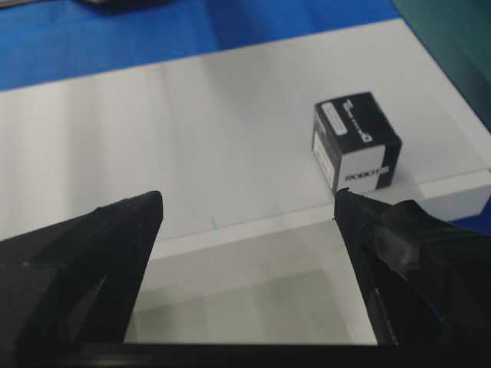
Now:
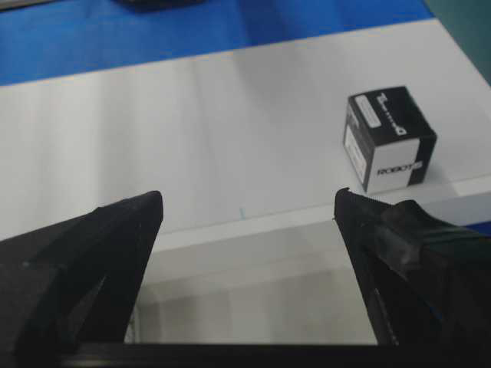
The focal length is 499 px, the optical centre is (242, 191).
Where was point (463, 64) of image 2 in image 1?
[428, 65]
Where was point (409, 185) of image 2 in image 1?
[377, 188]
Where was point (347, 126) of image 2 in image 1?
[315, 132]
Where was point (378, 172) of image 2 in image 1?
[346, 178]
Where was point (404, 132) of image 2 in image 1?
[370, 139]
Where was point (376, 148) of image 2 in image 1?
[343, 155]
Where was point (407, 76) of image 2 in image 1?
[375, 80]
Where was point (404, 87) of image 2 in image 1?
[369, 93]
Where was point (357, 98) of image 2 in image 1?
[323, 105]
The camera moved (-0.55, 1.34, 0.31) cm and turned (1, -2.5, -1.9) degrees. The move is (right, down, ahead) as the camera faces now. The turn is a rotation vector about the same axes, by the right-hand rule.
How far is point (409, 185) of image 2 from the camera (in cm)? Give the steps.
Match in image 1: (377, 188)
Lens distortion: small
Corrected for the turn = (377, 188) rotated by (-1, 2.5, 1.9) degrees = (401, 202)
Parallax in y = 202 − 185 = 17 px
Pixels from centre = 202 − 191 = 11 px
Depth = (focal length × move down − pixels from centre × move ahead) / parallax = (499 × 1.34 − 11 × 0.31) / 17 = (668.66 − 3.41) / 17 = 665.25 / 17 = 39.1 cm
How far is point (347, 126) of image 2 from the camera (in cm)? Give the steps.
Match in image 1: (315, 132)
Lens distortion: small
Corrected for the turn = (315, 132) rotated by (-1, 2.5, 1.9) degrees = (339, 143)
Parallax in y = 143 − 126 = 17 px
Pixels from centre = 143 − 191 = -48 px
Depth = (focal length × move down − pixels from centre × move ahead) / parallax = (499 × 1.34 − (-48) × 0.31) / 17 = (668.66 − (-14.88)) / 17 = 683.54 / 17 = 40.2 cm
